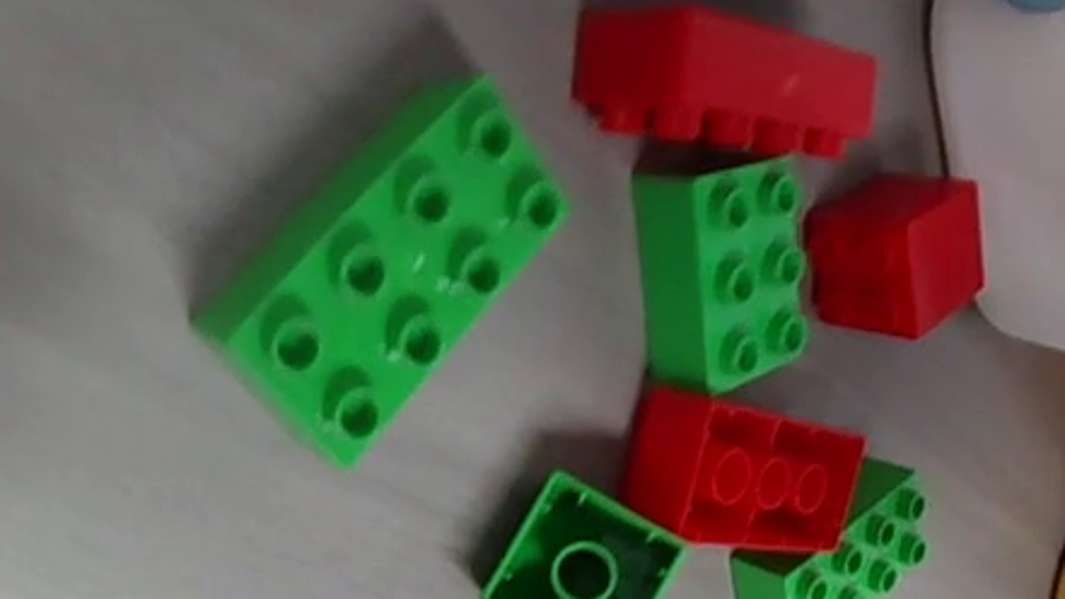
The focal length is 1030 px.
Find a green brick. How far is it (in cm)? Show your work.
Location: (387, 264)
Endpoints: (322, 189), (467, 327)
Size in the image = √((467 − 322)² + (327 − 189)²) = 200 px
True size ≈ 3.4 cm
Distance = focal length × true size ÷ size in the image = 1030 × 3.4 ÷ 200 = 17.5 cm
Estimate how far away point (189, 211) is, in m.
0.154
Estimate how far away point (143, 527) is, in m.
0.153
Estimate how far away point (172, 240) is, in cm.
15.2
